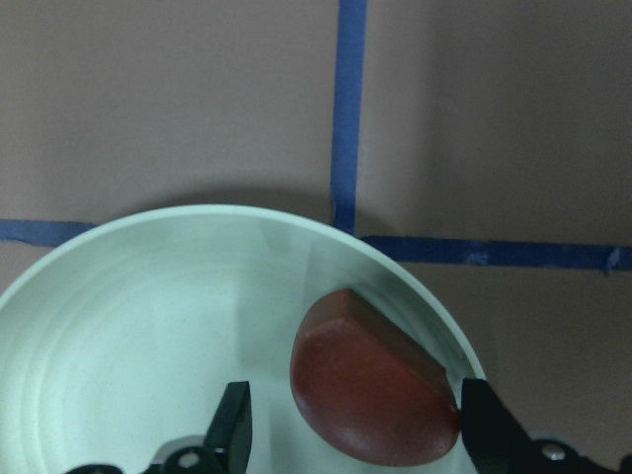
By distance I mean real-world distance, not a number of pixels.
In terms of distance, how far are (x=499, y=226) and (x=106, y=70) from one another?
0.516 feet

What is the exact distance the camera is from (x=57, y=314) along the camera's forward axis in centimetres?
16.9

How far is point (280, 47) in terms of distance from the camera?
0.539ft

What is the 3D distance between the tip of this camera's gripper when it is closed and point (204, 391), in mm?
63

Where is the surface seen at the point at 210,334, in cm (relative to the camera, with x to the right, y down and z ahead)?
(-4.2, 3.7, 18.0)

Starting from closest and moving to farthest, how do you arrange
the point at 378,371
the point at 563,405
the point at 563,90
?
the point at 378,371 → the point at 563,90 → the point at 563,405

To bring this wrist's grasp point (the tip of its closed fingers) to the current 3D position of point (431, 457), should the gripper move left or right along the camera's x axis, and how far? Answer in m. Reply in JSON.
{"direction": "right", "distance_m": 0.024}

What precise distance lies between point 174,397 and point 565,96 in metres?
0.189

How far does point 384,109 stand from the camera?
168 millimetres

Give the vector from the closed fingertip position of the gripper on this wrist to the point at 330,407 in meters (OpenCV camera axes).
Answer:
(-0.009, -0.004, -0.015)

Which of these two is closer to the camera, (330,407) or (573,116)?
(330,407)

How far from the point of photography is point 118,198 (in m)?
0.174

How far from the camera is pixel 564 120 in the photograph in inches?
6.65

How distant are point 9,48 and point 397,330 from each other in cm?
17.3

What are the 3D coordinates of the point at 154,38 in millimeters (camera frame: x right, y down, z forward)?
(-59, -72, 164)

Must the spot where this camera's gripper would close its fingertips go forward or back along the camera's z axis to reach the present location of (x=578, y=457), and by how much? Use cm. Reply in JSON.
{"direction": "back", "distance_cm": 5.5}

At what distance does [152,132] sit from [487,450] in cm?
15.2

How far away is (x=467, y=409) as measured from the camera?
14.4 cm

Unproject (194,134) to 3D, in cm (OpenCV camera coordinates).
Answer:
(-4.6, -3.9, 17.0)

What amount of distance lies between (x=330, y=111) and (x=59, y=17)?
102 millimetres

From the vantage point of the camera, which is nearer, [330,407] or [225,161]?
[330,407]

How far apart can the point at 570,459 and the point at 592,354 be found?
99 mm

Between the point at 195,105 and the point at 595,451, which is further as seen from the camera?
the point at 595,451

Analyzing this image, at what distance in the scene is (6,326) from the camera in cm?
15.9

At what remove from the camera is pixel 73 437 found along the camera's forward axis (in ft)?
0.608

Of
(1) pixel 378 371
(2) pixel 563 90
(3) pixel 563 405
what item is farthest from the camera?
(3) pixel 563 405

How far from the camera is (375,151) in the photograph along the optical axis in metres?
0.171
